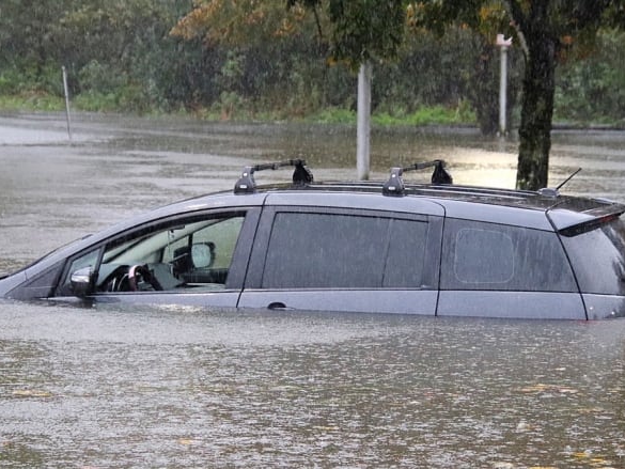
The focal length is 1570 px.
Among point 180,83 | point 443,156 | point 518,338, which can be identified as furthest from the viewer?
point 180,83

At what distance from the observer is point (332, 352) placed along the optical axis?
798 cm

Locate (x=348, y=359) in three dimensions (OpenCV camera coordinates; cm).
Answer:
(18, 62, 784)

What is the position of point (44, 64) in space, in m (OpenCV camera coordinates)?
(-12.21, -7.73, 71.49)

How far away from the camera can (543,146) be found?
1538cm

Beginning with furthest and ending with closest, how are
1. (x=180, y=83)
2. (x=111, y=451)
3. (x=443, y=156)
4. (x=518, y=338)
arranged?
(x=180, y=83) > (x=443, y=156) > (x=518, y=338) > (x=111, y=451)

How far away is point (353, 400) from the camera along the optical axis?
23.1 feet

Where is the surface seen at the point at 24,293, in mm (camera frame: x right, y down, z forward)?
(-1765, 359, 9608)

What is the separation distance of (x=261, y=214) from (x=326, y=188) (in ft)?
1.46

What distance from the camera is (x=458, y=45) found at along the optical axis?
165ft

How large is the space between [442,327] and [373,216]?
0.74m

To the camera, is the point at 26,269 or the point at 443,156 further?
the point at 443,156

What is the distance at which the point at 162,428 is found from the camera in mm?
6550

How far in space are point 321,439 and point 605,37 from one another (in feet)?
136

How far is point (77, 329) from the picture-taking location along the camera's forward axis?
342 inches

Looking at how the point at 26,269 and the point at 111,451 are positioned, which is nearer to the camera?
the point at 111,451

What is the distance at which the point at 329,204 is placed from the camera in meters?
8.69

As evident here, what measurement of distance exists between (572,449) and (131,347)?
284 cm

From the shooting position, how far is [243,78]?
189 ft

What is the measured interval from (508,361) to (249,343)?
1.36 meters

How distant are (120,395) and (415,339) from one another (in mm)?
1709

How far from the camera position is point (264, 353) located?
7.99 m
